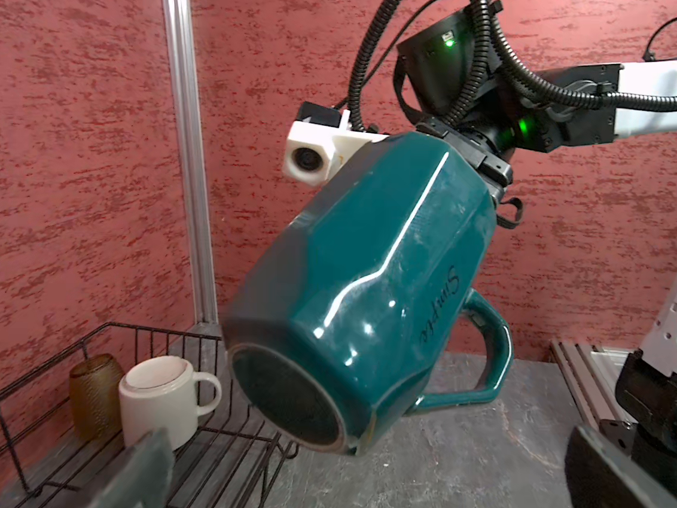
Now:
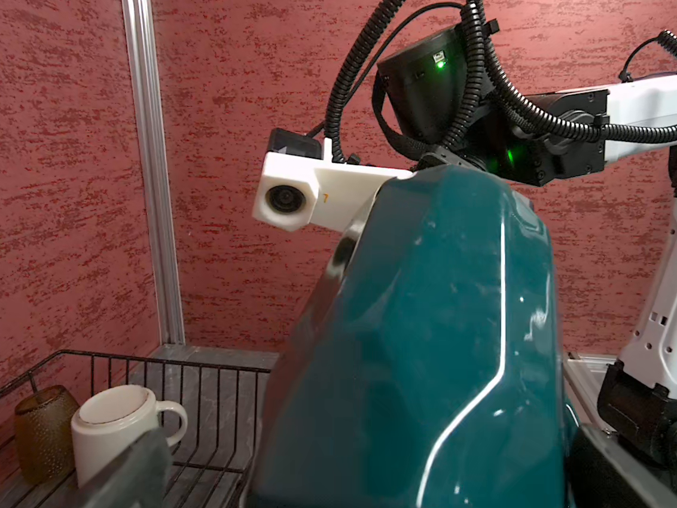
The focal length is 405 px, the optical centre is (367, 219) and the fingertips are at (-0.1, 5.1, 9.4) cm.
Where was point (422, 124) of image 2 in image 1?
[435, 98]
